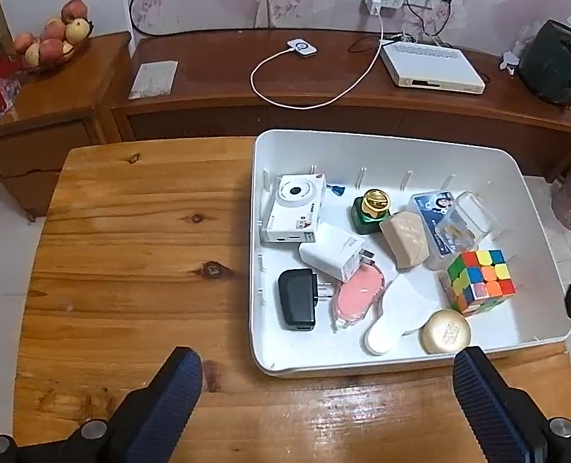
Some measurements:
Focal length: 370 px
point-to-point distance the white tray at <536, 223>–point <338, 254> = 225 millimeters
point-to-point distance the worktop at <129, 284>–point <549, 28> = 1460 millimeters
point-to-point distance point <42, 351>–point <201, 420> = 190 millimeters
point-to-point distance point <480, 125>–point <25, 124> = 1360 millimeters
the white tray at <536, 223> depth value = 341 millimeters
camera depth of the worktop at <129, 284> = 368 millimeters
point <201, 420> or point <395, 199> in front = point <201, 420>
